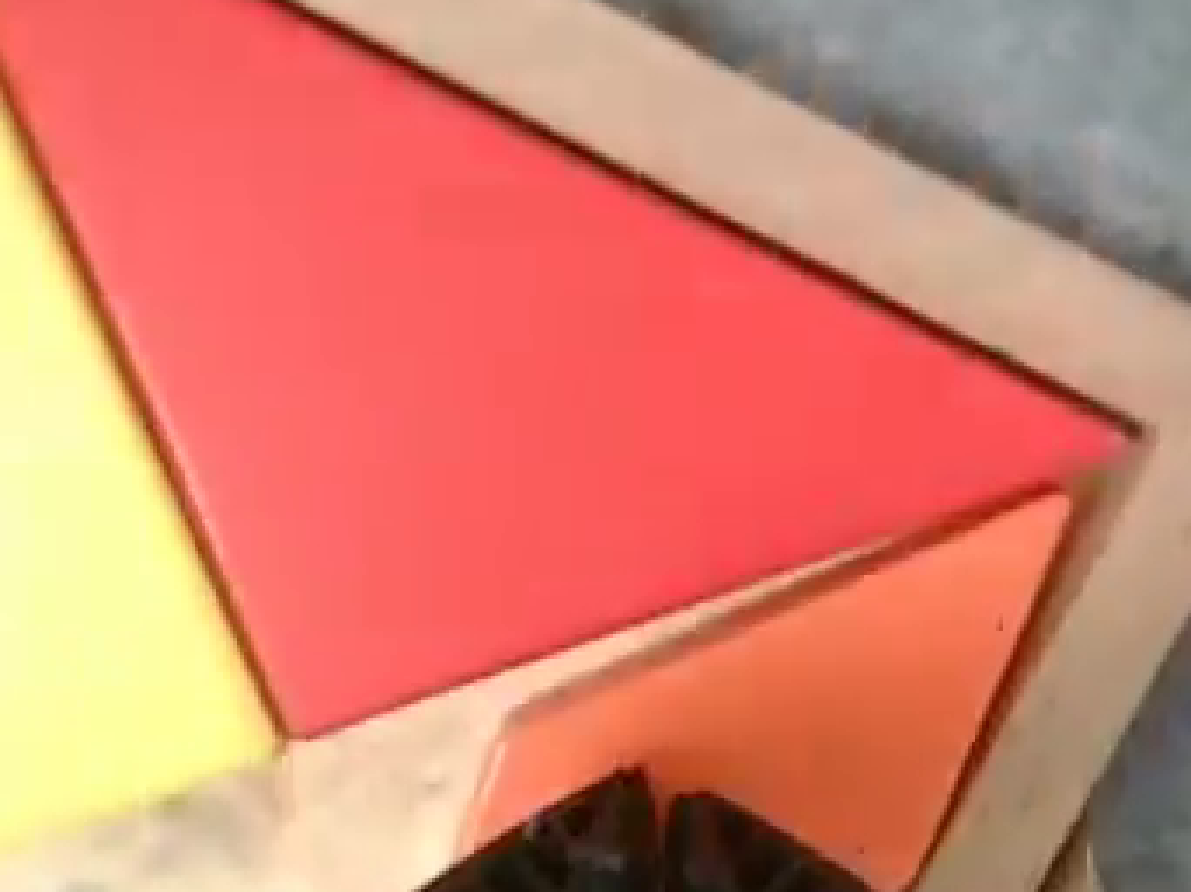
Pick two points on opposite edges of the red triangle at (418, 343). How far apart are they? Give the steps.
Real span ≈ 4.5 cm
Endpoints: (258, 667), (524, 130)
Span in pixels = √((524 − 258)² + (667 − 130)²) = 599 px
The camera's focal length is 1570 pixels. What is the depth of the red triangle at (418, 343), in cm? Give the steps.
Depth = focal length × real span / span in pixels = 1570 × 4.5 / 599 = 11.8 cm
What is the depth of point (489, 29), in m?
0.112
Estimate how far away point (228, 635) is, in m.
0.118
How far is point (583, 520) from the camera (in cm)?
11.8
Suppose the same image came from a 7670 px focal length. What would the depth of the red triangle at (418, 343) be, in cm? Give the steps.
Depth = focal length × real span / span in pixels = 7670 × 4.5 / 599 = 57.6 cm
